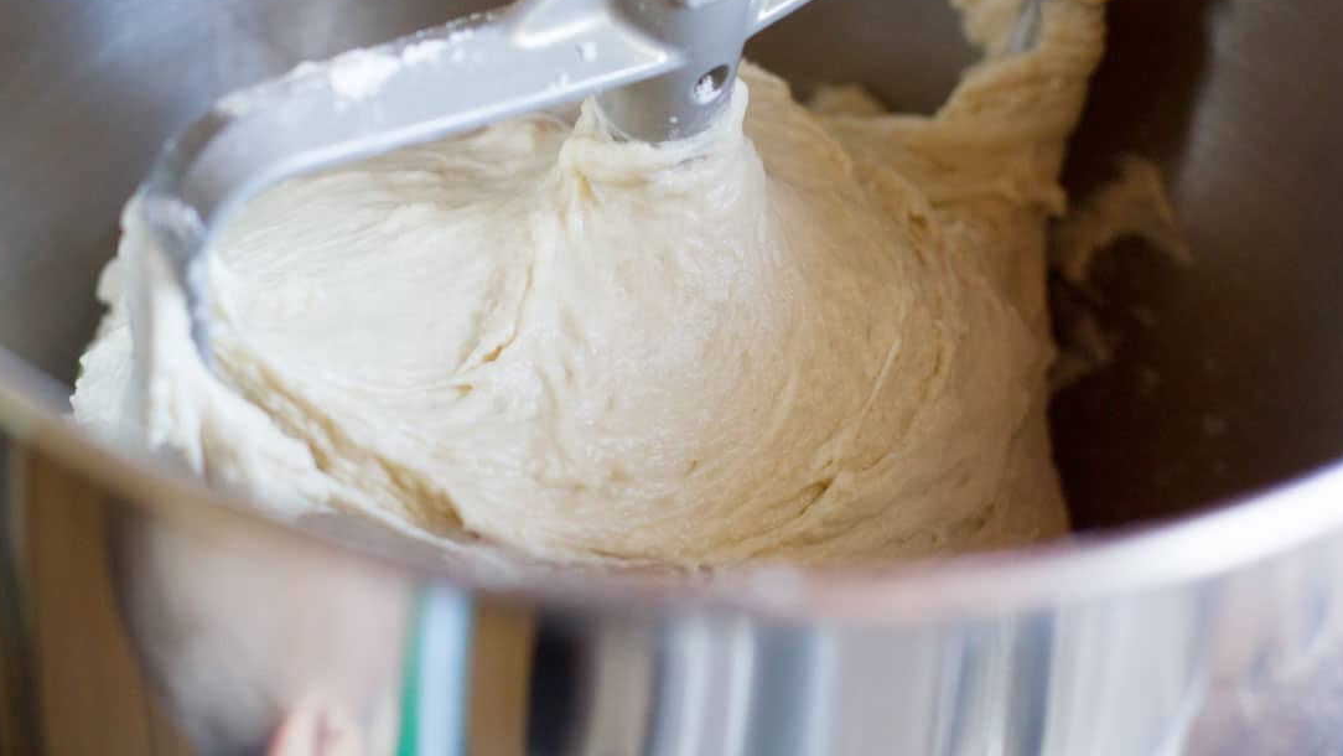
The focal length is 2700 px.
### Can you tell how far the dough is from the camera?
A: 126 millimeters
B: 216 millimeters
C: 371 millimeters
C

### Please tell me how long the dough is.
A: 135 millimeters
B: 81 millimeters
A

